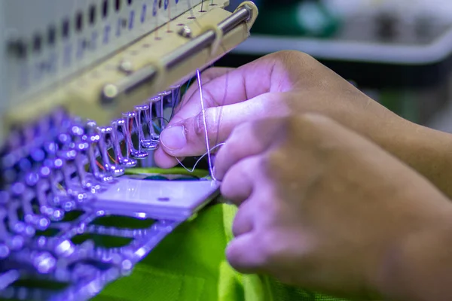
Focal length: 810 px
the metal rod grip opening: 7 mm
depth reading for the white thread located at (205, 125): 540 mm
the metal rod located at (174, 56)–the white thread located at (205, 125) distance: 95 mm
